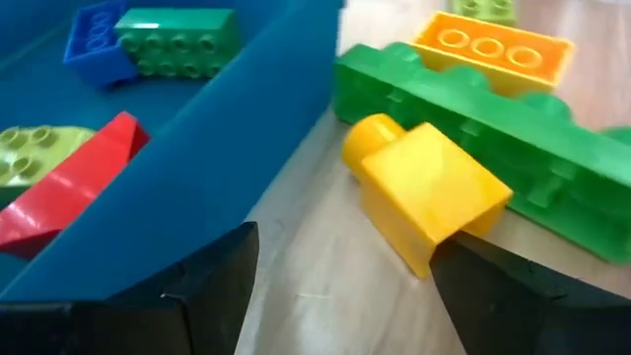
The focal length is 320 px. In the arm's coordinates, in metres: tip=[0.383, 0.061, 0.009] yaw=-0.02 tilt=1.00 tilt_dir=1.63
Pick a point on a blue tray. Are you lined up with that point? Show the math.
Blue tray: pixel (237, 149)
Where the gripper would land if lowered vertically: (349, 256)
Offset right in the image ≈ -0.035 m
Offset up in the image ≈ 0.022 m
Image right, in the arm's axes = (cos(yaw), sin(yaw)) = (cos(-0.02), sin(-0.02)) = (1.000, -0.020)
Image up, in the arm's axes = (-sin(yaw), cos(yaw)) = (0.020, 1.000)
Move = offset right · image right + offset up · image up = -0.035 · (1.000, -0.020) + 0.022 · (0.020, 1.000) = (-0.035, 0.023) m
Target = tip + move = (0.383, 0.061) + (-0.035, 0.023) = (0.348, 0.084) m
Length of the move = √((-0.035)² + 0.023²) = 0.042 m
Lined up (within 0.02 m)? 0.042 ≥ 0.02, so no
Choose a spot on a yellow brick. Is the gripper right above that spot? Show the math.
Yellow brick: pixel (429, 191)
Where the gripper would land if lowered vertically: (349, 256)
Offset right in the image ≈ 0.026 m
Offset up in the image ≈ 0.006 m
Image right, in the arm's axes = (cos(yaw), sin(yaw)) = (cos(-0.02), sin(-0.02)) = (1.000, -0.020)
Image up, in the arm's axes = (-sin(yaw), cos(yaw)) = (0.020, 1.000)
Move = offset right · image right + offset up · image up = 0.026 · (1.000, -0.020) + 0.006 · (0.020, 1.000) = (0.026, 0.005) m
Target = tip + move = (0.383, 0.061) + (0.026, 0.005) = (0.409, 0.066) m
Length of the move = √(0.026² + 0.005²) = 0.026 m
Lined up (within 0.02 m)? 0.026 ≥ 0.02, so no
